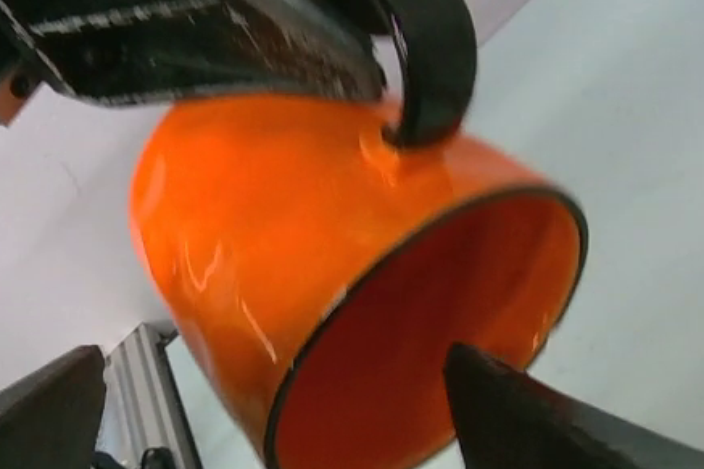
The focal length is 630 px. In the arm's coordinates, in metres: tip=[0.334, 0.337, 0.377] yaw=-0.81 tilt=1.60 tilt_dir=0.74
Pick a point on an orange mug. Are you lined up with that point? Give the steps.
Orange mug: pixel (321, 257)
Where the gripper would land, going straight down: (266, 346)
Gap right in the picture ≈ 0.031 m
Gap up in the picture ≈ -0.006 m, ignoring height (the point only appears above the landing spot because of the viewpoint)
Picture right, in the arm's axes = (cos(yaw), sin(yaw)) = (cos(-0.81), sin(-0.81)) = (0.689, -0.724)
Picture up, in the arm's axes = (-sin(yaw), cos(yaw)) = (0.724, 0.689)
Move = gap right · picture right + gap up · picture up = 0.031 · (0.689, -0.724) + (-0.006) · (0.724, 0.689) = (0.017, -0.027) m
Goal = tip + move = (0.334, 0.337) + (0.017, -0.027) = (0.351, 0.310) m
Length of the move = √(0.017² + (-0.027)²) = 0.032 m
Lined up (within 0.02 m)? 0.032 ≥ 0.02, so no
